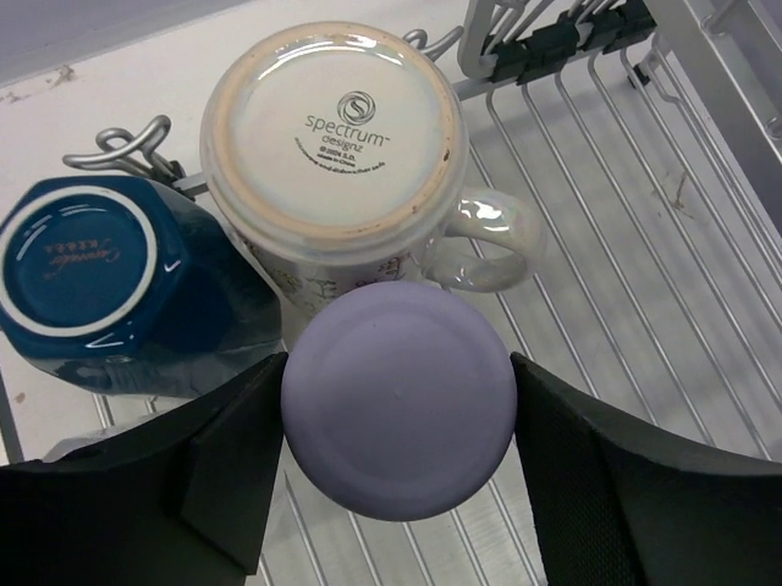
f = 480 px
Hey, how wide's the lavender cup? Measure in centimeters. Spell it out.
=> Six centimetres.
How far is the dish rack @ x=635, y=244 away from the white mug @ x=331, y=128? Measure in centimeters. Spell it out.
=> Twenty-five centimetres.
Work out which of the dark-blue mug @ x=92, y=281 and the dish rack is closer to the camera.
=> The dark-blue mug.
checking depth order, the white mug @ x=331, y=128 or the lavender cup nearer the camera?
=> The lavender cup.
